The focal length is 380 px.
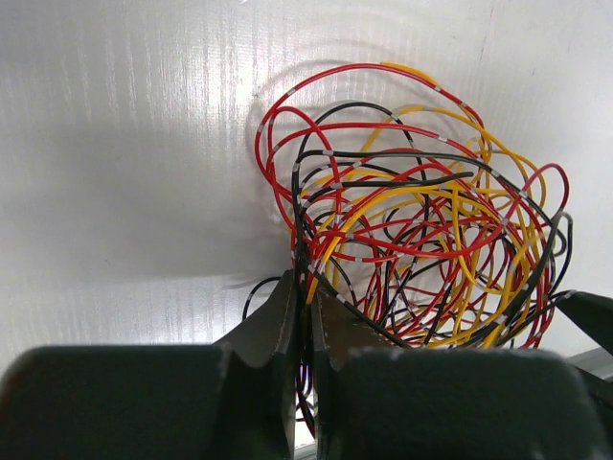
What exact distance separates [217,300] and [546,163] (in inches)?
6.90

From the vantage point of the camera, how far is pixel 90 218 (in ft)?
0.385

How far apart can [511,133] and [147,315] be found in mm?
176

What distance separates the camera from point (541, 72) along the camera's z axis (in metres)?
0.160

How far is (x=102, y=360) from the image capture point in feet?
0.104

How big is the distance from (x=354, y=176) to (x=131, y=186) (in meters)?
0.081

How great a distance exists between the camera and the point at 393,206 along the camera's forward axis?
0.510 ft

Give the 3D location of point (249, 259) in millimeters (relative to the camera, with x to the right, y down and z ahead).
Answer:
(-17, 8, 144)

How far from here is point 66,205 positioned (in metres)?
0.114

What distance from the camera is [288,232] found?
0.476 ft

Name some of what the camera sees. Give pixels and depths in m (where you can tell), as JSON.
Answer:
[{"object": "cables", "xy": [412, 221]}, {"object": "white table", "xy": [115, 143], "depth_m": 0.112}]

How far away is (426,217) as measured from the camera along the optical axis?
15.7 centimetres

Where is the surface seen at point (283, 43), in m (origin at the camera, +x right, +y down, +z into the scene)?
(-0.002, -0.063, 0.118)

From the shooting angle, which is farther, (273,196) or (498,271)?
(498,271)

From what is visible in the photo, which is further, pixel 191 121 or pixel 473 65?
pixel 473 65

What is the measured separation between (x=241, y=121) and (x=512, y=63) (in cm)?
12.1

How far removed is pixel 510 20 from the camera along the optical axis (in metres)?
0.144

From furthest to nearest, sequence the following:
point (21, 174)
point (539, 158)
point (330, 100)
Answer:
1. point (539, 158)
2. point (330, 100)
3. point (21, 174)
